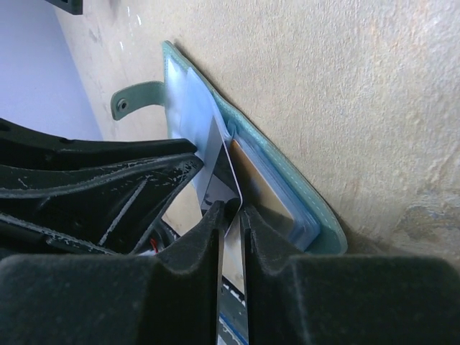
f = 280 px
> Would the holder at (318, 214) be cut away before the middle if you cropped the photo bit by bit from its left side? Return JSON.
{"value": "no"}
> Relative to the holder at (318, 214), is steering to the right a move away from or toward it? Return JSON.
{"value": "toward"}
